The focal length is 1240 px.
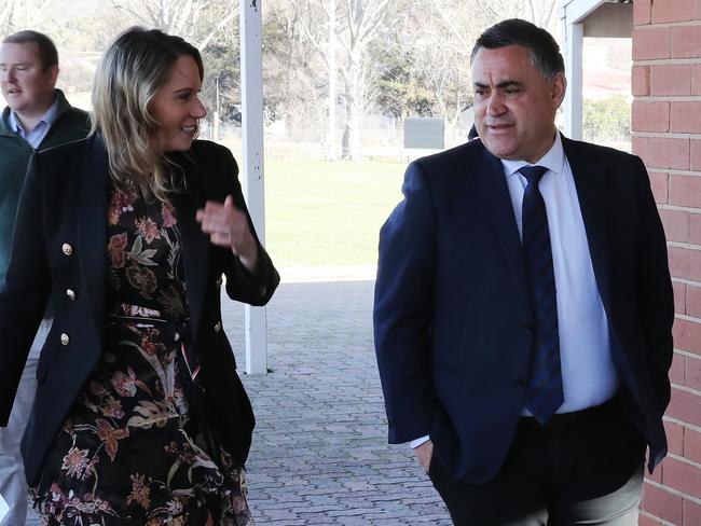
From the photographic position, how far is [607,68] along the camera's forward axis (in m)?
29.0

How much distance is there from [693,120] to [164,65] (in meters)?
1.89

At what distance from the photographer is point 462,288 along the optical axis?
3.32 meters

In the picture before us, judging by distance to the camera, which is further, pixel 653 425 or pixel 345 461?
pixel 345 461

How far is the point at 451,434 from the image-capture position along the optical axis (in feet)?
11.1

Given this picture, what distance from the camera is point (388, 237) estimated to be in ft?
11.1

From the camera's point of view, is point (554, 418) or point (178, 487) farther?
point (178, 487)

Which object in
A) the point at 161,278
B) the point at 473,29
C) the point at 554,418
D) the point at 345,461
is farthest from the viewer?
the point at 473,29

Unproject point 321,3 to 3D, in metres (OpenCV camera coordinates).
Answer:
(-0.80, -7.22, 34.41)

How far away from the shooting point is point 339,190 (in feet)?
103

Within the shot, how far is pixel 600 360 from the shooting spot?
3324 millimetres

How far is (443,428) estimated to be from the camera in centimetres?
338

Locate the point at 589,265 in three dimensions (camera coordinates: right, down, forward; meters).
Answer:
(0.65, 0.01, 3.34)

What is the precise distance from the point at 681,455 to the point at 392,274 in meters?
1.83

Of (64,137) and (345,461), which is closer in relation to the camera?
(64,137)

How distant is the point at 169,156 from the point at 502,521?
1.60m

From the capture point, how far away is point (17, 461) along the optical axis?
5688 mm

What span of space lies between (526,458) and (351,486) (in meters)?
3.90

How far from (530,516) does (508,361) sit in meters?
0.45

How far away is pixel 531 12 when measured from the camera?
3155cm

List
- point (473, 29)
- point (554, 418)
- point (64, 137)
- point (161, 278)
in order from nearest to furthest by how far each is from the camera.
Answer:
1. point (554, 418)
2. point (161, 278)
3. point (64, 137)
4. point (473, 29)

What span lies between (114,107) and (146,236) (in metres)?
0.42

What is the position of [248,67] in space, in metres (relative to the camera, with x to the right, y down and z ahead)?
(-0.82, -1.58, 9.98)
